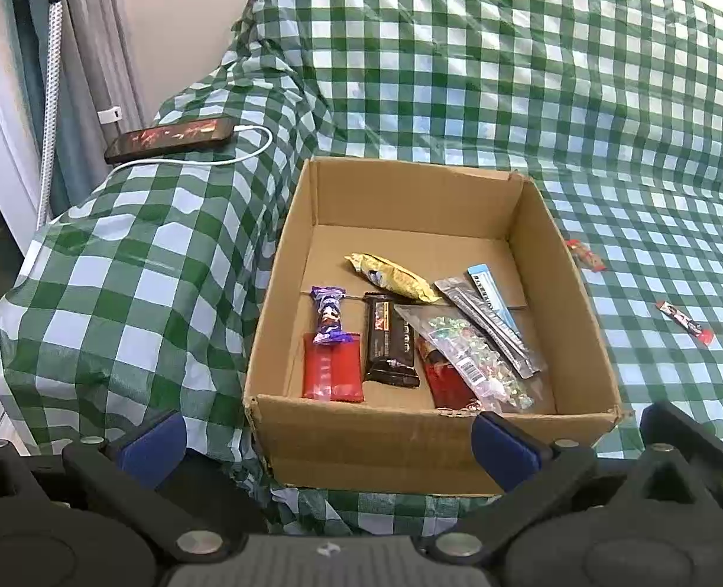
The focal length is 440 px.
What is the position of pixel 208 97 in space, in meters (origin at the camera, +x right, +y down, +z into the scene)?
(-0.226, -0.300, 0.591)

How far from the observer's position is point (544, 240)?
1.523 feet

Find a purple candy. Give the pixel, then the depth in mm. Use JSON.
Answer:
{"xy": [330, 316], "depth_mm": 432}

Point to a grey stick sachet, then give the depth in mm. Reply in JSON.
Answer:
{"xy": [492, 327], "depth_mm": 447}

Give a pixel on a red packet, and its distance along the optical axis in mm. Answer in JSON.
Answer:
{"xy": [332, 367], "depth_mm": 412}

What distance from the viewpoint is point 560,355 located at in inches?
15.74

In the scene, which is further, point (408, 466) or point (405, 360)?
point (405, 360)

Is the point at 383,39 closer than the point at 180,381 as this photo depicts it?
No

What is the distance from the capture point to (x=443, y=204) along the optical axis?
553 millimetres

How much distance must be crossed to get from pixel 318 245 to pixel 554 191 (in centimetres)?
45.4

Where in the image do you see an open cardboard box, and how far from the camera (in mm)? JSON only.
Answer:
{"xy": [402, 444], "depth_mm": 304}

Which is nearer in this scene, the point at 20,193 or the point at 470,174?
the point at 470,174

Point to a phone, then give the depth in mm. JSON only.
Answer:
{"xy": [169, 138], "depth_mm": 474}

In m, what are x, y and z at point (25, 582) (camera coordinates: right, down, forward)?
(-0.045, 0.039, 0.036)

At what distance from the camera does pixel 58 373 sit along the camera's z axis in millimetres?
261

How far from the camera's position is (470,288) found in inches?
19.71

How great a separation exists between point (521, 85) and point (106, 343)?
29.92 inches

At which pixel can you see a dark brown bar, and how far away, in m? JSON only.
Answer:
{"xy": [392, 349], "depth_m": 0.421}

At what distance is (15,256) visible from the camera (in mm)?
960

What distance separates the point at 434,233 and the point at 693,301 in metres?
0.431

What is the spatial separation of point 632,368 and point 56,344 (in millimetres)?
589

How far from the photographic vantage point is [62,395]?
10.70 inches

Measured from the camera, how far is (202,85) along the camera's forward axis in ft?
2.134
